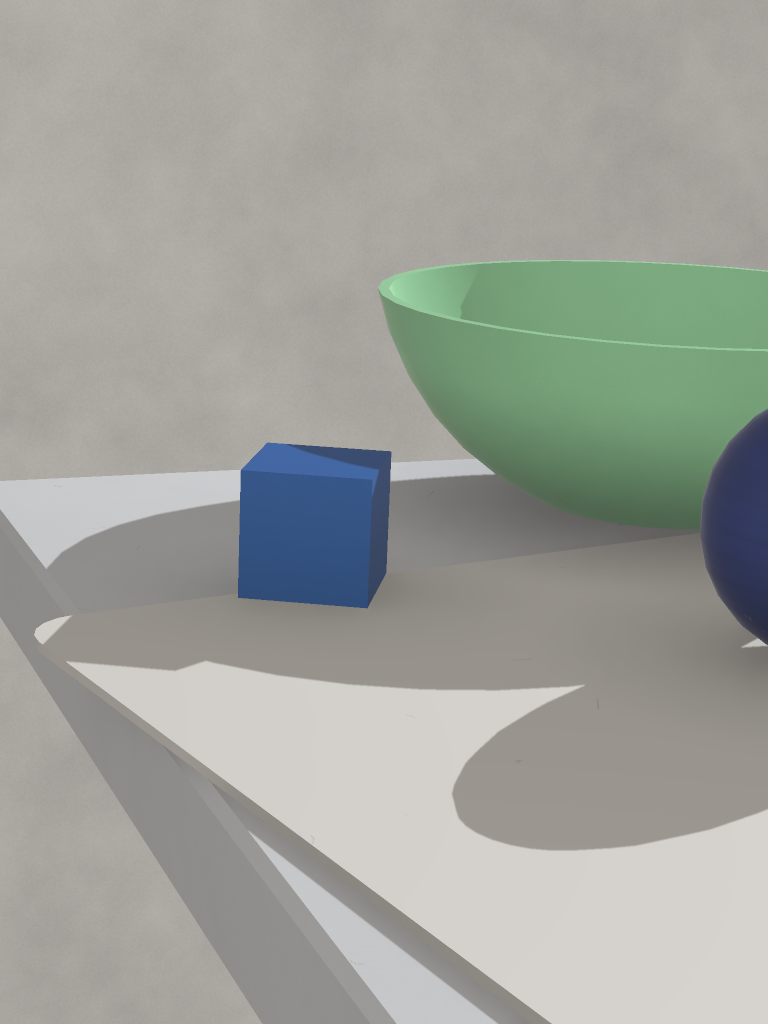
In this picture, how far from the camera is the cube at (314, 524)?

0.442 m from the camera.

Estimate depth: the surface at (321, 505).

The camera is 0.441 m from the surface at (321, 505).

What distance separates the surface at (233, 526) from the camera?

It's roughly 0.516 m from the lens.

Quick one: the surface at (470, 451) or the surface at (634, 320), which is farther out from the camera?

The surface at (634, 320) lies farther out.

Quick one: depth of the surface at (461, 451)?

Roughly 0.859 m from the viewpoint.

